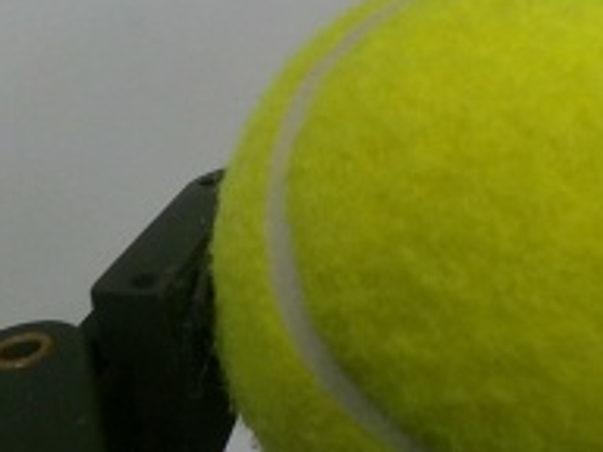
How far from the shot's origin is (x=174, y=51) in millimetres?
258

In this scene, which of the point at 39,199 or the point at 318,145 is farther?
the point at 39,199

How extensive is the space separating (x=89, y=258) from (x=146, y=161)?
3.7 cm

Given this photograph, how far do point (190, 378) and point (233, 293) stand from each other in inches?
1.07

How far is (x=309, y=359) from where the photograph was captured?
1.83 inches

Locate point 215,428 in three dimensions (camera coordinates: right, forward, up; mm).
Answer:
(-10, 84, -24)

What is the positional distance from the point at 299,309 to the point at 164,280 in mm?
32

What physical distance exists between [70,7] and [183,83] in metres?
0.049

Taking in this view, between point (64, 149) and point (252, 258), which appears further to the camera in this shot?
point (64, 149)

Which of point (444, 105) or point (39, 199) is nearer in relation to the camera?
point (444, 105)

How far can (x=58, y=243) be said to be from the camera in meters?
0.236

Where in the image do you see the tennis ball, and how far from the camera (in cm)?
(538, 271), 3.9 cm

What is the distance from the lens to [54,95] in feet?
0.822

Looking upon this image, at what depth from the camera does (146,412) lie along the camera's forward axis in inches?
3.08

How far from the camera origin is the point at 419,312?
0.135ft

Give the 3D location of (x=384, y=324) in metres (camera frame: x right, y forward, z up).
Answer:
(0.005, 0.042, -0.006)

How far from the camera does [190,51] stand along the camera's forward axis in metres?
0.259

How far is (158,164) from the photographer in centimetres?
24.6
